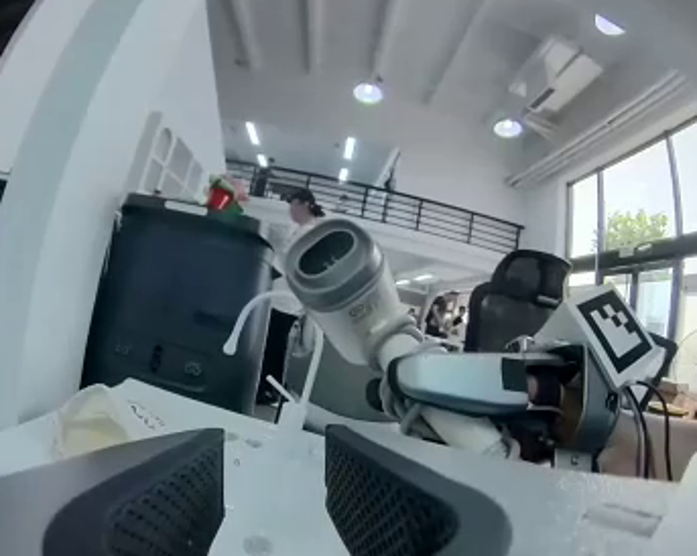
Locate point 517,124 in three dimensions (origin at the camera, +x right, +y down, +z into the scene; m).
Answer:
(3.400, -2.928, 5.534)

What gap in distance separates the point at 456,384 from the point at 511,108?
7.257 metres

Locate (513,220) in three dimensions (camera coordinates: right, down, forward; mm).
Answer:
(3792, -1288, 6859)

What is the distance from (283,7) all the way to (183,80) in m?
3.720

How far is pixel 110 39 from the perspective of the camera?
53.0 centimetres

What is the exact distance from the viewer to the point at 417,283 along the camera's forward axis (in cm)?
699.8

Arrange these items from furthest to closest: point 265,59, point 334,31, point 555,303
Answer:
point 265,59
point 334,31
point 555,303

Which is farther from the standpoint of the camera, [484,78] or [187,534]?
[484,78]

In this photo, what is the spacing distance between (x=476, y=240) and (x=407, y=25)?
451.9 centimetres

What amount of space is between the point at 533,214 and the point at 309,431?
7.337 m

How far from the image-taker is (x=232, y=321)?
33.57 inches

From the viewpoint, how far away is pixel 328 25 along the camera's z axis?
475.0cm

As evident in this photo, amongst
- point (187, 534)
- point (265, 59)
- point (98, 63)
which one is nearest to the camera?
point (187, 534)

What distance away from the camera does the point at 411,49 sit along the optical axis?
16.388ft

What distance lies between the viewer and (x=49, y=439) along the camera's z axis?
0.325m

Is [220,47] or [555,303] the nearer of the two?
[555,303]

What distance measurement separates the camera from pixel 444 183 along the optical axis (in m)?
6.655

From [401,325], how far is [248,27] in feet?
21.994

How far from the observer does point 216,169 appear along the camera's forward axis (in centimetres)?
344.1

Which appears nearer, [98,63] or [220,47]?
[98,63]

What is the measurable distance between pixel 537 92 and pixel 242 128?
18.965 ft

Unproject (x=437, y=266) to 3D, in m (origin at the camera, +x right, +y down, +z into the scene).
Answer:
(1.966, -0.240, 6.835)

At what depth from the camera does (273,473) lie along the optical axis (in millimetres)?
590
